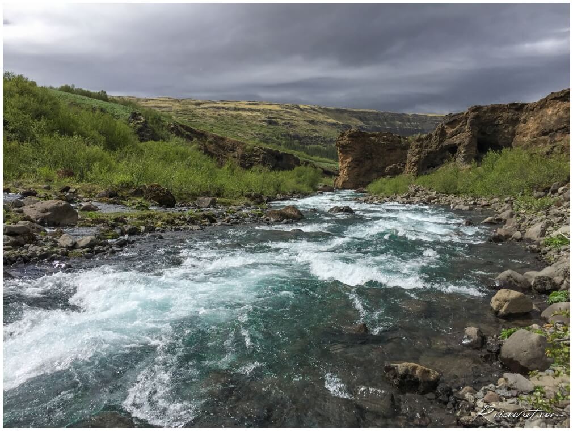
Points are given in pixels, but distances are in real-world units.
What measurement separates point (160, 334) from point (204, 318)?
1007 millimetres

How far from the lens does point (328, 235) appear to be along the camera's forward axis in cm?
1628

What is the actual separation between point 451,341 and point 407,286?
293 cm

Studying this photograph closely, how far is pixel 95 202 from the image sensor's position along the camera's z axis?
20.5 meters

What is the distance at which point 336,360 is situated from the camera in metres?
5.65

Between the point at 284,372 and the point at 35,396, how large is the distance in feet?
12.3

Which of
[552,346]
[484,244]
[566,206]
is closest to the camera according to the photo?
[552,346]

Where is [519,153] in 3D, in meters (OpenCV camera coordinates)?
(23.60, -6.28, 31.45)

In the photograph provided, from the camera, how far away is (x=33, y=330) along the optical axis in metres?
6.24

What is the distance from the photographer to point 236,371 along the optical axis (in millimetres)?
5324

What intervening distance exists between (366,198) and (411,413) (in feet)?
127

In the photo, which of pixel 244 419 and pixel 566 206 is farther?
pixel 566 206

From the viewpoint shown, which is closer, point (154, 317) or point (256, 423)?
point (256, 423)

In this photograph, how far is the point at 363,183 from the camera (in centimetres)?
6372

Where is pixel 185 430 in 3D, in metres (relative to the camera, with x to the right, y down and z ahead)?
(-1.32, 2.82, 4.07)

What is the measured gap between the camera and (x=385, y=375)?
516 centimetres

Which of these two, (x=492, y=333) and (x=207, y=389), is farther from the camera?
(x=492, y=333)

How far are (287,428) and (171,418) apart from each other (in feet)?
5.26

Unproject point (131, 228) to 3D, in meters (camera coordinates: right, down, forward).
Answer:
(-7.27, 0.62, 14.59)

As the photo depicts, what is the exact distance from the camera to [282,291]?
8805mm

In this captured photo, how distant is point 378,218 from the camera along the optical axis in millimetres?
22969

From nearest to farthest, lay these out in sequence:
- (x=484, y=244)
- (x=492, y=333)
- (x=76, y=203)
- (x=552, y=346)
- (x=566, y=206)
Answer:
(x=552, y=346), (x=492, y=333), (x=484, y=244), (x=566, y=206), (x=76, y=203)

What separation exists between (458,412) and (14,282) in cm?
1069
